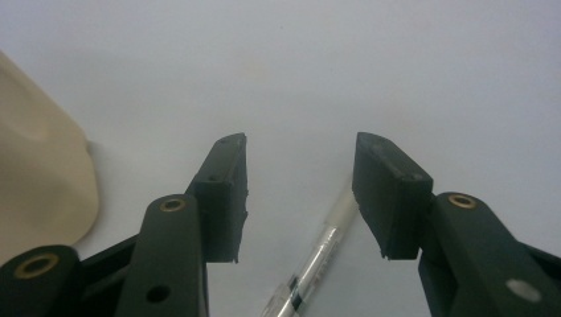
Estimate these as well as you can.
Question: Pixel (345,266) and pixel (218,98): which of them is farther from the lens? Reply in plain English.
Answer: I'd go with pixel (218,98).

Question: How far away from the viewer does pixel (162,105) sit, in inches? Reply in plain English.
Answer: Its depth is about 7.8 inches.

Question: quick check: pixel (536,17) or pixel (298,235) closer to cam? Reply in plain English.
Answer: It's pixel (298,235).

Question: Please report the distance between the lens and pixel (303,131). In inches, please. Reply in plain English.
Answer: Estimated at 7.3 inches.

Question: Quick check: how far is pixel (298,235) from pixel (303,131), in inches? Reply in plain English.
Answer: About 2.6 inches, straight-line.

